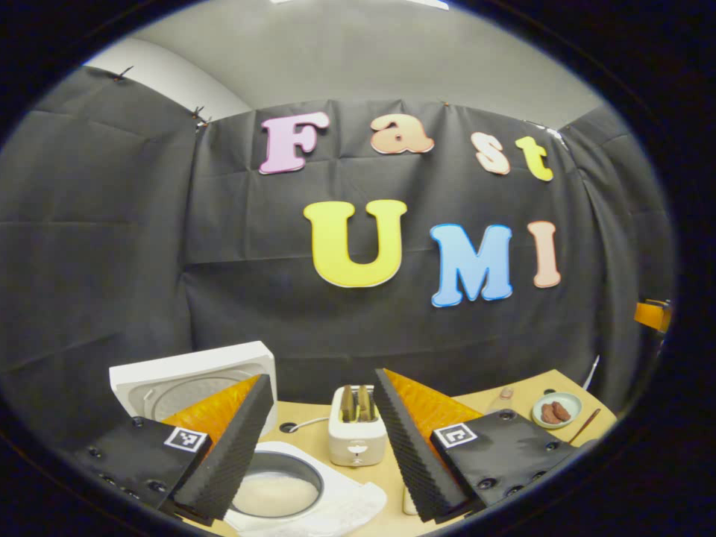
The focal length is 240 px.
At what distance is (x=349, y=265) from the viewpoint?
848 mm

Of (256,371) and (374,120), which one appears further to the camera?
(374,120)

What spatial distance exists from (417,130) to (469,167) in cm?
28.6

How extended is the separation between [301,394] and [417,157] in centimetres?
119.9

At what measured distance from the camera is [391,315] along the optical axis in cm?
86.4

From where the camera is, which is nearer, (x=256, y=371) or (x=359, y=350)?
(x=256, y=371)

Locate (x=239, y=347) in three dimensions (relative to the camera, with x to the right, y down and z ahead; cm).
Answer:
(-17.8, 14.0, 31.2)

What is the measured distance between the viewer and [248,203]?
32.92 inches

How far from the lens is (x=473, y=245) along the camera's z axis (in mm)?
862

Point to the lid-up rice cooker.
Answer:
[280, 494]

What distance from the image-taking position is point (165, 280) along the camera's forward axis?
685mm

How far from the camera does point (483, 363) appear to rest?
871 mm

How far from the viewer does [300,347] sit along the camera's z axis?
835 millimetres

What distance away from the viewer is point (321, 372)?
0.845 metres

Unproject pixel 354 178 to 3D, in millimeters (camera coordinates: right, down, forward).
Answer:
(-3, -393, 860)

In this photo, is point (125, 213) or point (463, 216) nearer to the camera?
point (125, 213)

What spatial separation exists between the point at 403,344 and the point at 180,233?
3.405ft

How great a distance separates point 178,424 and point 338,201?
88.2cm
